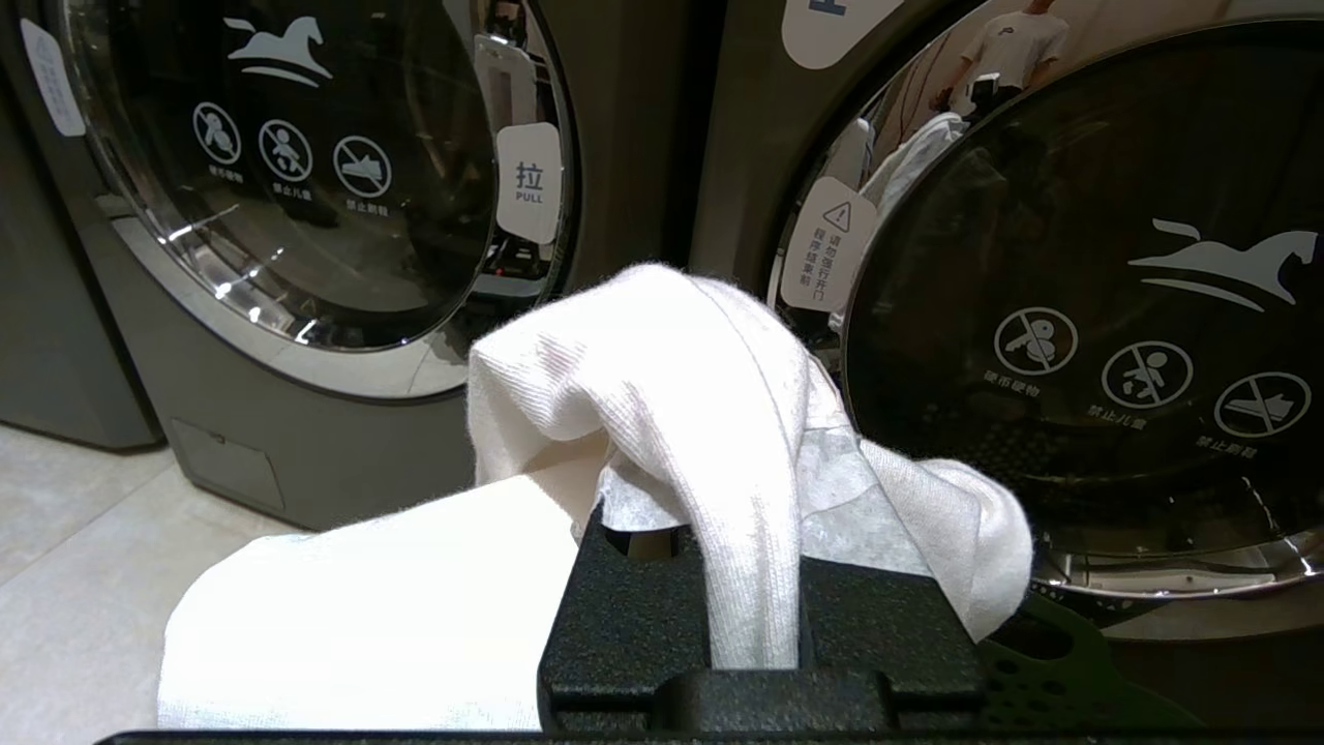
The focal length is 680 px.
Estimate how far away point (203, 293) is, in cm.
69.4
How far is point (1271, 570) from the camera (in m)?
0.498
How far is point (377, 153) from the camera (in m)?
0.572
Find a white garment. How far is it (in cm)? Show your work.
Location: (1018, 42)
Edges: (968, 45), (1062, 53)
Size in pixels = √((1062 - 968)² + (53 - 45)²) = 94 px
Real size ≈ 5.1 cm
Distance from the camera = focal length × real size / size in pixels = 680 × 5.1 / 94 = 36.9 cm
